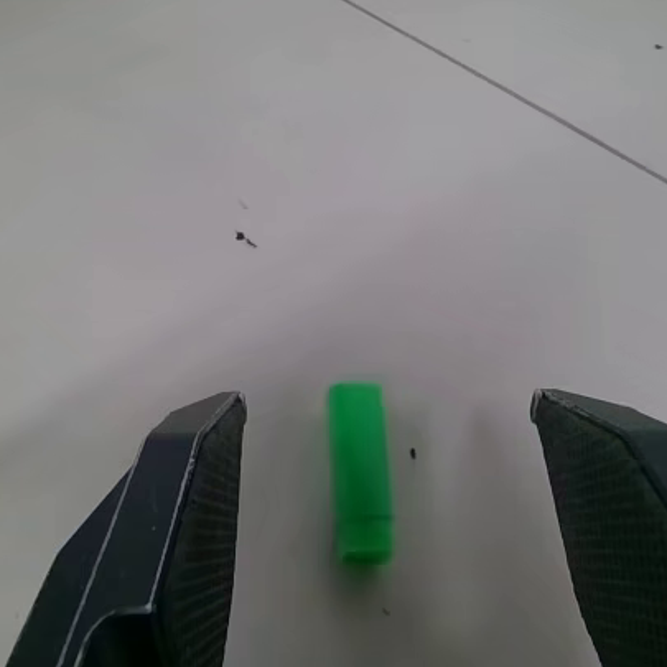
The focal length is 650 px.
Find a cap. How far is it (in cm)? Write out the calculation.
Pixel: (361, 468)
Opposite edges: (356, 383), (365, 567)
Size in pixels = √((365 − 356)² + (567 − 383)²) = 184 px
Physical size ≈ 3.2 cm
Depth = focal length × physical size / size in pixels = 650 × 3.2 / 184 = 11.3 cm
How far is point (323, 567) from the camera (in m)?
0.106
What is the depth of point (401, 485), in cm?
11.4
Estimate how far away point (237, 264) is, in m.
0.143
